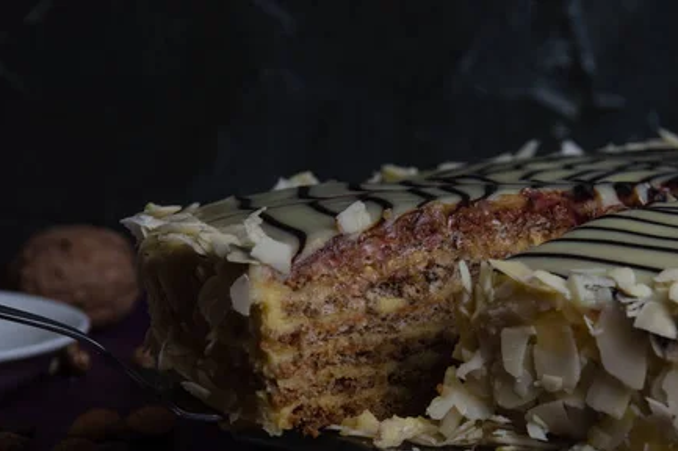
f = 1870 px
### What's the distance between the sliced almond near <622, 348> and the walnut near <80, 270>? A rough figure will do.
I get 22 centimeters.

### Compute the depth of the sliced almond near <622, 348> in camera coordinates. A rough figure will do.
About 34 centimeters.

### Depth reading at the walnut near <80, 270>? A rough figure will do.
Its depth is about 52 centimeters.

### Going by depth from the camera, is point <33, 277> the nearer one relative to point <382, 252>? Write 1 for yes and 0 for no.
0

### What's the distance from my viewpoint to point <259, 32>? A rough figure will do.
Looks like 67 centimeters.

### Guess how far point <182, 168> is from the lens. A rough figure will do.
Approximately 69 centimeters.

